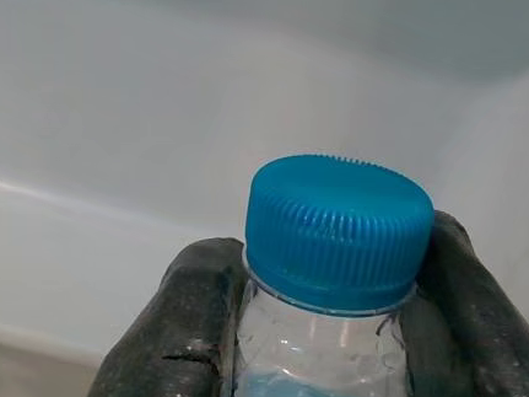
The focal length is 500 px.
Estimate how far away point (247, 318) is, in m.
0.078
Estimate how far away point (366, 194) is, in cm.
7.5
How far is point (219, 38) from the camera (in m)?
0.147
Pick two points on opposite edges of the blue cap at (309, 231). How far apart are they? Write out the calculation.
Physical size ≈ 2.8 cm
Edges: (246, 219), (423, 253)
Size in the image = √((423 - 246)² + (253 - 219)²) = 180 px
